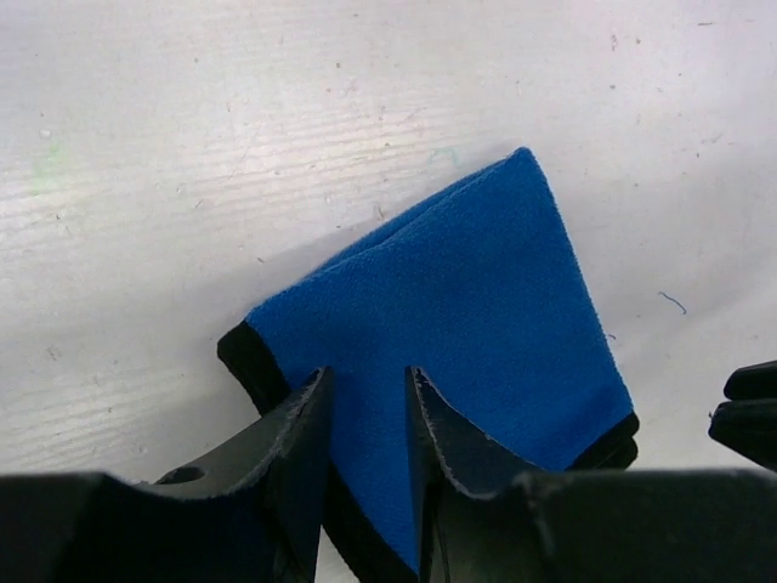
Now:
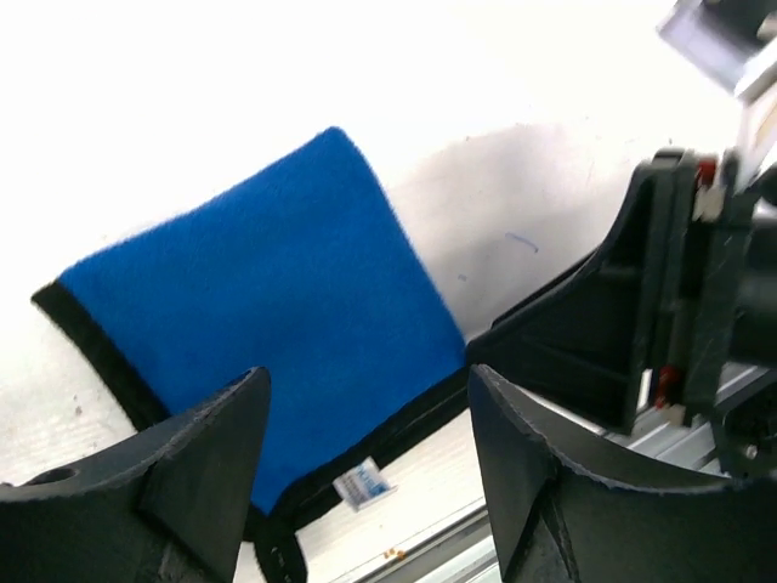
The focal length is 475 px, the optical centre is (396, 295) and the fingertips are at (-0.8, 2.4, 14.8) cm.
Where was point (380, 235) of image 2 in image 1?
[564, 274]
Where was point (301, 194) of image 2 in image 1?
[496, 228]
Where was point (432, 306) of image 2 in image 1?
[602, 355]
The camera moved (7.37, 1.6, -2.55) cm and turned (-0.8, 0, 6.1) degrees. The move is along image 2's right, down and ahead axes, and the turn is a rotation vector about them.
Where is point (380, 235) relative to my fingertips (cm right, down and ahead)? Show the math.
Match in image 1: (564, 274)
Lens distortion: small
With the camera's turn undone = (564, 274) rotated by (0.8, 0, -6.1) degrees = (561, 250)
Parallax in x = 561 - 380 = 181 px
Pixels from centre = 561 - 396 = 165 px
Depth = (focal length * move right - pixels from centre * move ahead) / parallax = (475 * 7.37 - 165 * (-2.55)) / 181 = (3500.75 - (-420.75)) / 181 = 3921.5 / 181 = 21.7 cm
Right of the camera = (x - centre x) * depth / focal length = (380 - 396) * 21.7 / 475 = -0.7 cm
Down from the camera = (y - centre y) * depth / focal length = (235 - 295) * 21.7 / 475 = -2.7 cm
Offset = (right, down, depth) - fingertips = (-0.7, -2.7, 21.7) - (-0.8, 2.4, 14.8) = (0.1, -5.1, 6.9) cm
Is that point where the fingertips would close? no
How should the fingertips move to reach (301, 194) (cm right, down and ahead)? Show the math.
Match in image 1: (496, 228)
Lens distortion: small
With the camera's turn undone = (496, 228) rotated by (0.8, 0, -6.1) degrees = (488, 211)
Parallax in x = 488 - 301 = 187 px
Pixels from centre = 488 - 396 = 92 px
Depth = (focal length * move right - pixels from centre * move ahead) / parallax = (475 * 7.37 - 92 * (-2.55)) / 187 = (3500.75 - (-234.6)) / 187 = 3735.35 / 187 = 20.0 cm
Right of the camera = (x - centre x) * depth / focal length = (301 - 396) * 20.0 / 475 = -4.0 cm
Down from the camera = (y - centre y) * depth / focal length = (194 - 295) * 20.0 / 475 = -4.3 cm
Offset = (right, down, depth) - fingertips = (-4.0, -4.3, 20.0) - (-0.8, 2.4, 14.8) = (-3.2, -6.7, 5.2) cm
Is that point where the fingertips would close? no
